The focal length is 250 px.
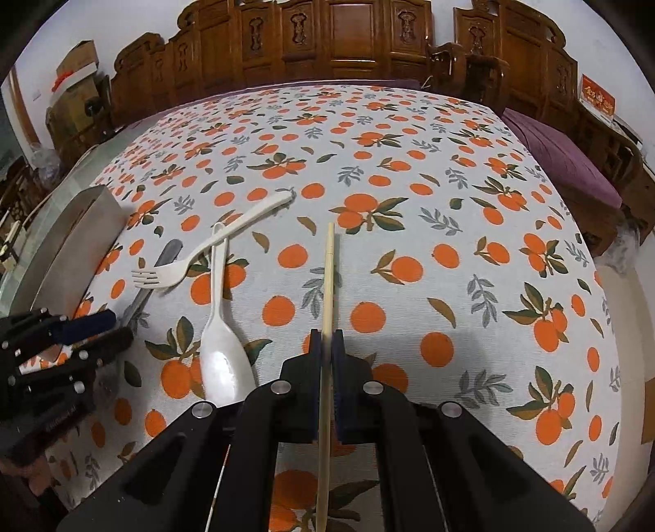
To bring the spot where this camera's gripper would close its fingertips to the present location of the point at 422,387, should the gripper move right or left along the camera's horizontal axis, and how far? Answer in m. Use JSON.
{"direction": "right", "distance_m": 0.051}

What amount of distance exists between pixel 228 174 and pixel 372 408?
0.264 m

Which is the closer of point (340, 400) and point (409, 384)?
point (340, 400)

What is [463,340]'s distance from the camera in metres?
0.132

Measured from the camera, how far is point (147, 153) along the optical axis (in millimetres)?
352

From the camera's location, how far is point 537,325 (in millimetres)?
129

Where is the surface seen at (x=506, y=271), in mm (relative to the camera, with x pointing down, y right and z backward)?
(-4, 137, -156)

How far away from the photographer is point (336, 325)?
14.5cm

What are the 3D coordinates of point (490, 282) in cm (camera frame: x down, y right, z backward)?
(0.4, 11.7, -15.2)

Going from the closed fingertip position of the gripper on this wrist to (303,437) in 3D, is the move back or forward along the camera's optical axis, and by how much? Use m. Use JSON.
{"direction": "back", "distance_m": 0.064}

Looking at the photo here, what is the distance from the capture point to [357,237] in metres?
0.182

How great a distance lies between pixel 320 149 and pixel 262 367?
235 mm

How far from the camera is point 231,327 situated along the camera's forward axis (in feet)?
0.489

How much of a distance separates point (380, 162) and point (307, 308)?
175mm

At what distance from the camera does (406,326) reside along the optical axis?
0.464 ft

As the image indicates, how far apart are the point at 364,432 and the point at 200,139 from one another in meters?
0.441

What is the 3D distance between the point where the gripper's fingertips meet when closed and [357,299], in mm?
38

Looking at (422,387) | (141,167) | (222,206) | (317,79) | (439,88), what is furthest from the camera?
(317,79)

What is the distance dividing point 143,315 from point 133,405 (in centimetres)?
7.1

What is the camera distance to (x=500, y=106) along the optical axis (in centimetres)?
41.8

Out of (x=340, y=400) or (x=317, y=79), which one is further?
(x=317, y=79)

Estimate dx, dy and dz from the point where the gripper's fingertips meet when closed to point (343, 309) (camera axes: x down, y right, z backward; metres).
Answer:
(-0.017, 0.009, -0.022)

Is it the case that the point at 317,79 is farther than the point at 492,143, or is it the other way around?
the point at 317,79

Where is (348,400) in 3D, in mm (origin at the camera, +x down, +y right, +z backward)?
(41, 8, -76)

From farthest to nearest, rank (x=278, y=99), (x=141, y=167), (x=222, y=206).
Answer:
1. (x=278, y=99)
2. (x=141, y=167)
3. (x=222, y=206)

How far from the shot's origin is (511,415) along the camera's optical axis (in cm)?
10.1

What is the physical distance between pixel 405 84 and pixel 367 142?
2.790 ft
